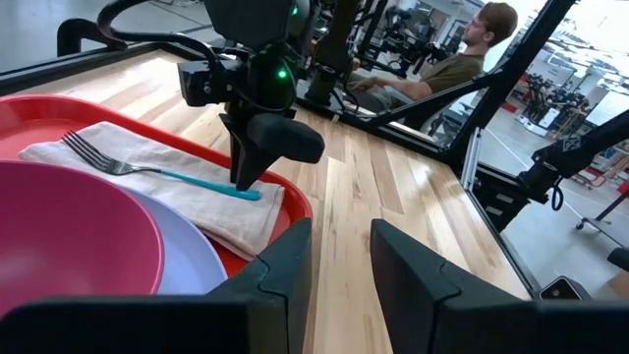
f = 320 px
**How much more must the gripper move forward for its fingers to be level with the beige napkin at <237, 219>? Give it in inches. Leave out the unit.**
7.6

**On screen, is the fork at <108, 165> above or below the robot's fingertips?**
above

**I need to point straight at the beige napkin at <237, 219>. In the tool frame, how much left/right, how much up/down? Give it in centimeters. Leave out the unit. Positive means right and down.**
(-9.1, 9.4)

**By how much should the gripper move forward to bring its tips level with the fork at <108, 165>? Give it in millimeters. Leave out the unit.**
220

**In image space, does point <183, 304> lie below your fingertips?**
yes

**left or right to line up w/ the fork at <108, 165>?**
left

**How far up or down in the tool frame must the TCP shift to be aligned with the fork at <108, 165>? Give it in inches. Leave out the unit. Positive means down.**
1.7

